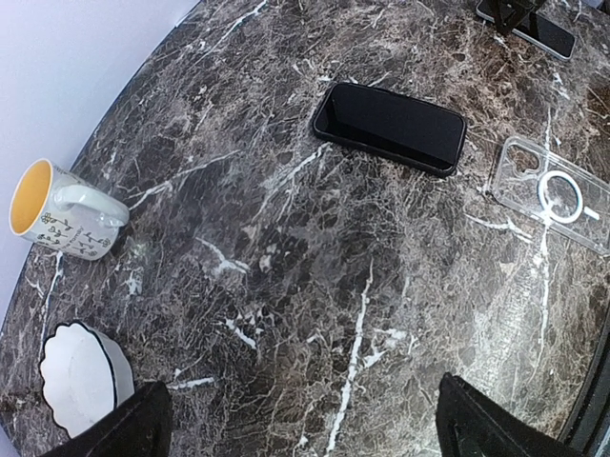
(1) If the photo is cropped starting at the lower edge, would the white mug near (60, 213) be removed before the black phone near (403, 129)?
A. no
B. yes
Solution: B
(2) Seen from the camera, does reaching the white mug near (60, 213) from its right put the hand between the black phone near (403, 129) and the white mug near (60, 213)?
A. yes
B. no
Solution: A
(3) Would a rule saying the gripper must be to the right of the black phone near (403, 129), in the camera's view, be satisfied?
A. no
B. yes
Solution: A
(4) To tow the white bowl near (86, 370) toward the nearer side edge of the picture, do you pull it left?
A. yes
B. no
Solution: A
